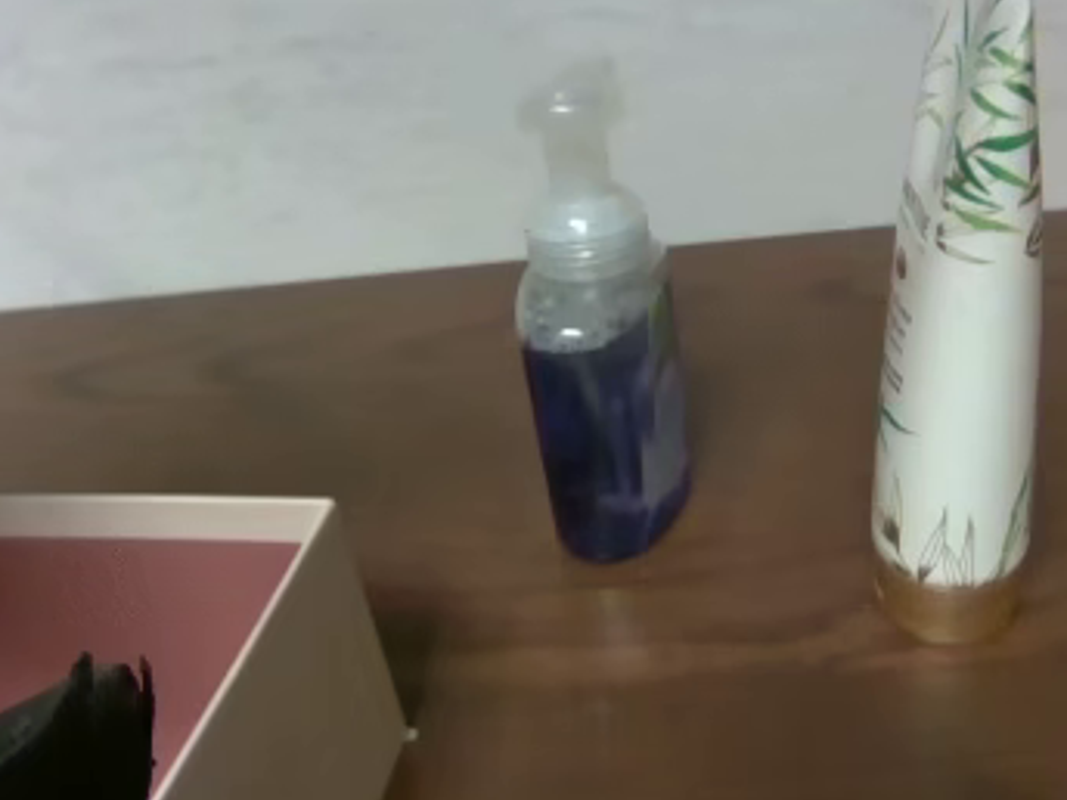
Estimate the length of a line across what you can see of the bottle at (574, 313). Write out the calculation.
Physical span ≈ 5.4 cm
Edge pixels: (516, 321), (670, 302)
Span in the image = √((670 - 516)² + (321 - 302)²) = 155 px
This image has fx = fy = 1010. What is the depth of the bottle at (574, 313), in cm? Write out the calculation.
Depth = focal length × physical span / span in the image = 1010 × 5.4 / 155 = 35.2 cm
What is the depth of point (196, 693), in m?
0.30
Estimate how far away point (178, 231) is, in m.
0.59
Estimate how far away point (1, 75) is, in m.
0.54
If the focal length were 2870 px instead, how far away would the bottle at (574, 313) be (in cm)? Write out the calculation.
Depth = focal length × physical span / span in the image = 2870 × 5.4 / 155 = 100.0 cm
